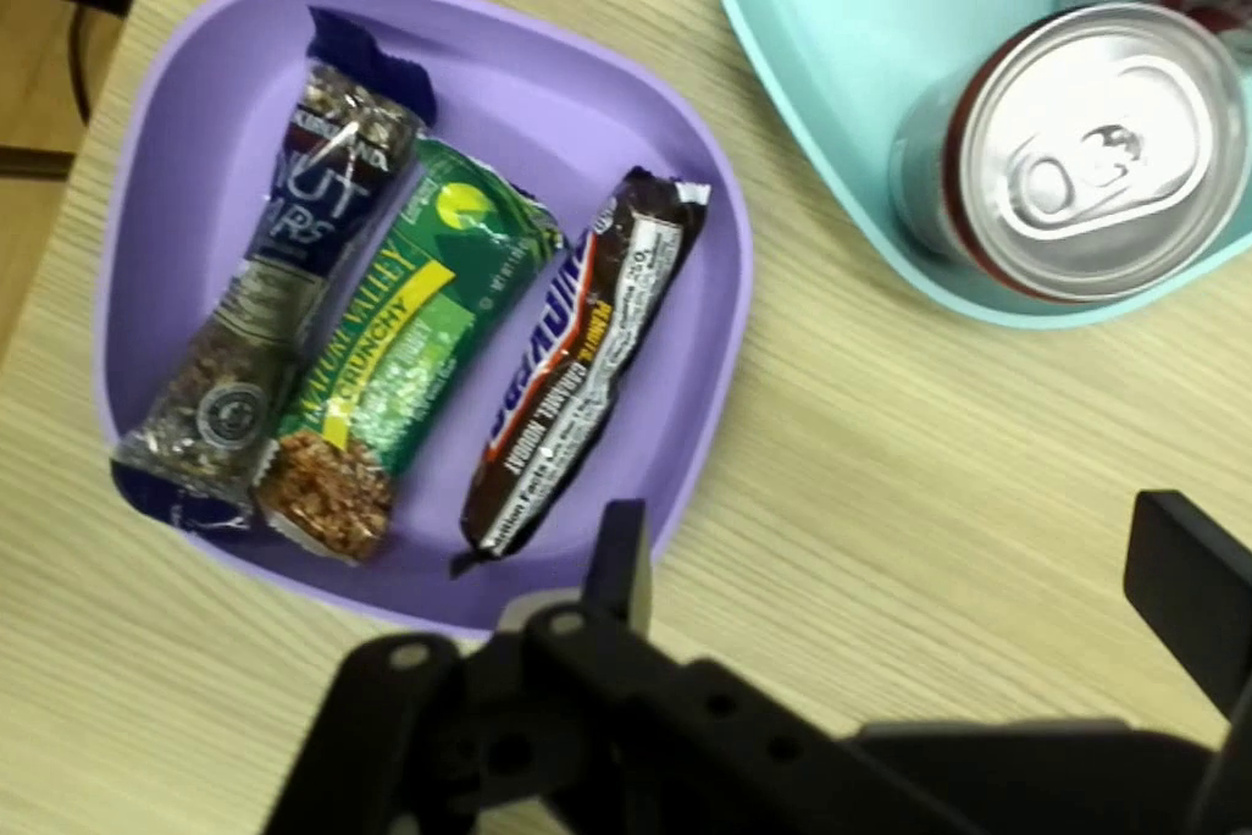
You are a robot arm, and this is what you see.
the Snickers major axis length - 0.126 m
measured depth of the green Nature Valley bar at <404, 348> - 0.262 m
the Snickers width (real) - 0.029 m
3D dist the Snickers at <581, 368> to the nut bar at <261, 292> - 0.094 m
